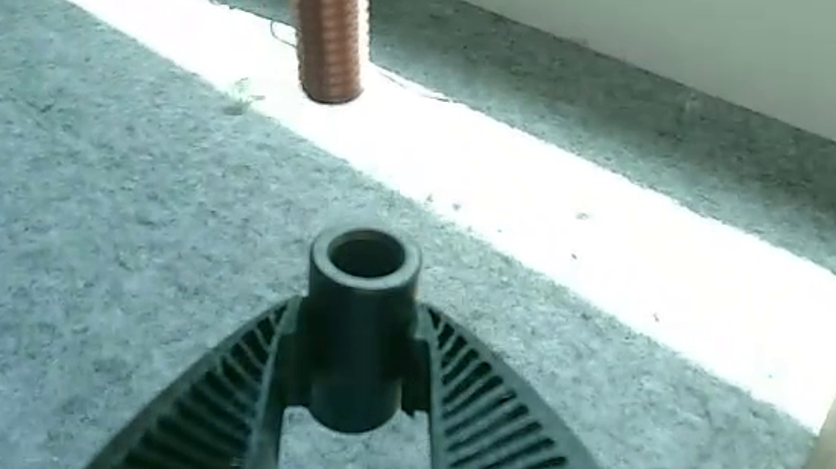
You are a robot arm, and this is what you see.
- Estimate how far from the lens the black sleeve is.
1: 7 cm
2: 4 cm
3: 11 cm
4: 16 cm
- 3
- how wide would u say the black sleeve is
1: 4 cm
2: 2 cm
- 2
- How much does the black sleeve measure along its longest side?
1: 4 cm
2: 2 cm
- 1
